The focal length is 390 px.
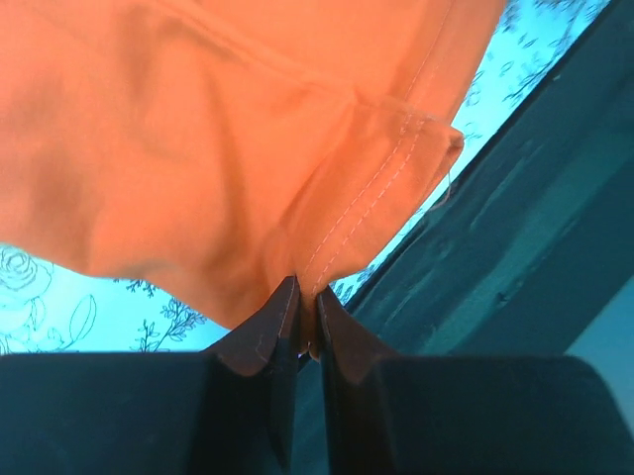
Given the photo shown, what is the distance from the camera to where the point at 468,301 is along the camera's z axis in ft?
0.633

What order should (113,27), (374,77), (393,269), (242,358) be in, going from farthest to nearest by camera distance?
(393,269)
(374,77)
(113,27)
(242,358)

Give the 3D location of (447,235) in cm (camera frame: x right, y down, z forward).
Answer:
(6.5, -0.3, 18.2)

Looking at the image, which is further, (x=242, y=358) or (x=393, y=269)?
(x=393, y=269)

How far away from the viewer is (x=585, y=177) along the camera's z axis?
19.0 centimetres

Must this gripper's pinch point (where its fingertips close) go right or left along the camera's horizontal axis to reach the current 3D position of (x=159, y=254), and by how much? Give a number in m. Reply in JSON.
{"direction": "left", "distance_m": 0.056}

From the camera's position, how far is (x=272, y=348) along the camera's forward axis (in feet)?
0.269

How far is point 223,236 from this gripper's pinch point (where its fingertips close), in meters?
0.038

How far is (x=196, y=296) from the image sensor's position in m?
0.158

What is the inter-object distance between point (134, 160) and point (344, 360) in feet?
0.380

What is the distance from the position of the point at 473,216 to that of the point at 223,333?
0.415 ft

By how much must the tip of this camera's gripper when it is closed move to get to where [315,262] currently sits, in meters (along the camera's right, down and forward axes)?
(0.004, -0.011, -0.015)

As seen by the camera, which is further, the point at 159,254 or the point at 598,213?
the point at 598,213

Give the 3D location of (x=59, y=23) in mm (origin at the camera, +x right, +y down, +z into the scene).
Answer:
(-83, -73, 128)

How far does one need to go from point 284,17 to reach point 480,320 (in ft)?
0.545

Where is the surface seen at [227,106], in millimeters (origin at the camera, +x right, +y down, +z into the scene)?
(-31, -52, 148)

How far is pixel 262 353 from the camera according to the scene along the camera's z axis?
0.078 metres

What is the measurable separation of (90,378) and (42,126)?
139 mm

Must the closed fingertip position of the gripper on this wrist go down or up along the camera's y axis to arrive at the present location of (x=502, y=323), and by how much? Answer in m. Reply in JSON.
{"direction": "down", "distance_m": 0.025}

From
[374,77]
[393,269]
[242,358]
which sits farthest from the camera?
[393,269]

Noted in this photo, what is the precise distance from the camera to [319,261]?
0.134 meters

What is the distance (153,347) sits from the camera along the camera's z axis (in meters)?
0.164

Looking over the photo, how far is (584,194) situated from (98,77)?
22.3 centimetres

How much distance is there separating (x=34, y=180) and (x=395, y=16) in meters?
0.149

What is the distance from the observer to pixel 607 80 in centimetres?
18.1

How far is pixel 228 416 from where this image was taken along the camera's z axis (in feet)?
0.159

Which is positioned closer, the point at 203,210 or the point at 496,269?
the point at 203,210
